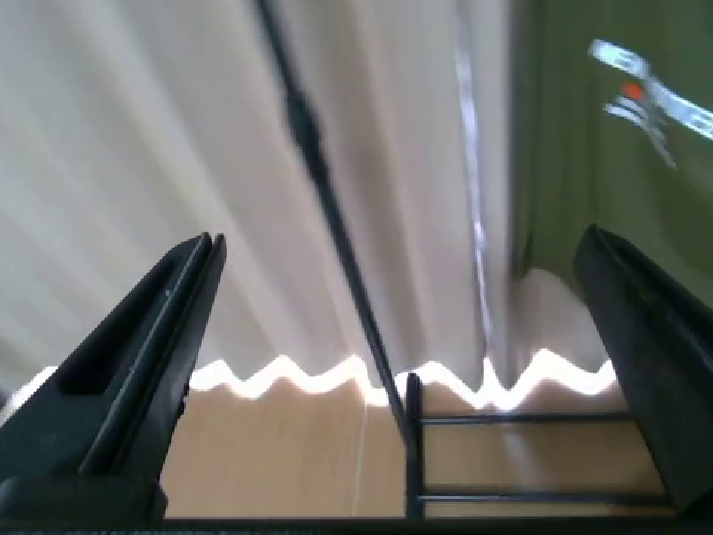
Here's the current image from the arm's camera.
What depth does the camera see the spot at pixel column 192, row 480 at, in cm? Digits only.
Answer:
117.1
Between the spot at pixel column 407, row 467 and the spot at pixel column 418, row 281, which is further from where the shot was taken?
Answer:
spot at pixel column 407, row 467
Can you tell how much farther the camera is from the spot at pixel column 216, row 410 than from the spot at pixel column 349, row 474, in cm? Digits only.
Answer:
19.7
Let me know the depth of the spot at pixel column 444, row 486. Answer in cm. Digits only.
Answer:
100.7
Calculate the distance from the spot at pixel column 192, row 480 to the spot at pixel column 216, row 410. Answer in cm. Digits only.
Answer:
17.6
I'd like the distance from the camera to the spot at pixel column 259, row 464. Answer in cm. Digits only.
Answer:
115.3
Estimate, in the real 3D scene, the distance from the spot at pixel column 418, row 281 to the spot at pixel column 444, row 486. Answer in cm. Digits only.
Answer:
45.5
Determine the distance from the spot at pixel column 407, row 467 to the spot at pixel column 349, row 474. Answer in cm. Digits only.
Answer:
13.9
